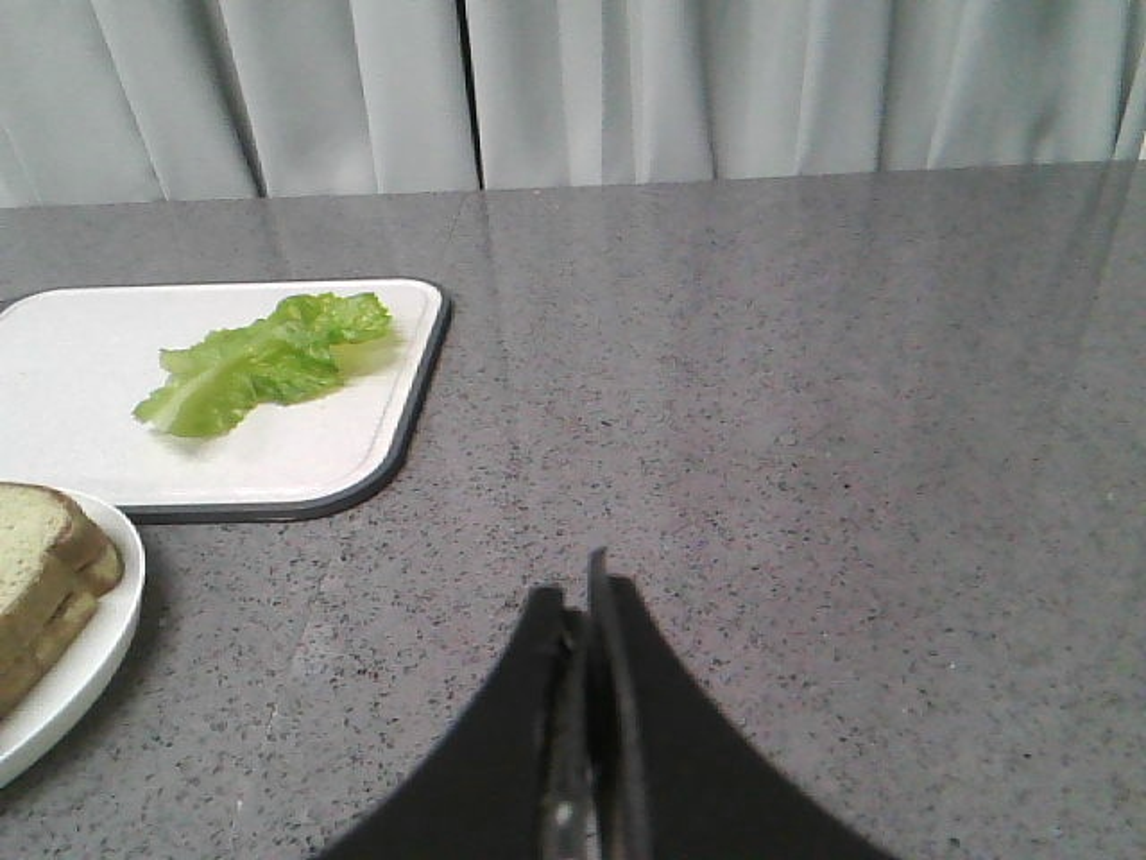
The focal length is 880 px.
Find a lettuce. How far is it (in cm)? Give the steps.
Pixel: (258, 359)
Edge pixels: (137, 417), (388, 312)
Size in pixels = sqrt((388 - 137)^2 + (417 - 312)^2) = 272 px
Real size ≈ 15.0 cm
Distance from the camera = focal length * real size / size in pixels = 880 * 15.0 / 272 = 48.5 cm
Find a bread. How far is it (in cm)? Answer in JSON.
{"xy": [40, 574], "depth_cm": 34.1}
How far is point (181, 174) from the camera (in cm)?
77.3
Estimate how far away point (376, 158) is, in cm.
76.4
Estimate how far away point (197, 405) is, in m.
0.464
